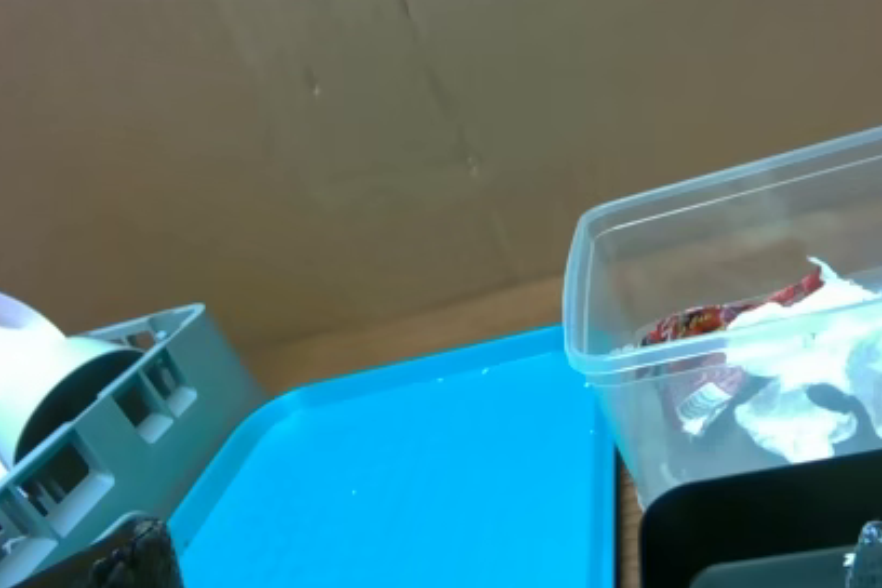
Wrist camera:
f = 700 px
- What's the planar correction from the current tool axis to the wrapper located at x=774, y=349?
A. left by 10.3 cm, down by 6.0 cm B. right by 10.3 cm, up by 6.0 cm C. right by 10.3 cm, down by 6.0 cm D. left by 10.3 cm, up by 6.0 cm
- C
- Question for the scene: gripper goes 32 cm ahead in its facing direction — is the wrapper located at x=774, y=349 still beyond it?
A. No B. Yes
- A
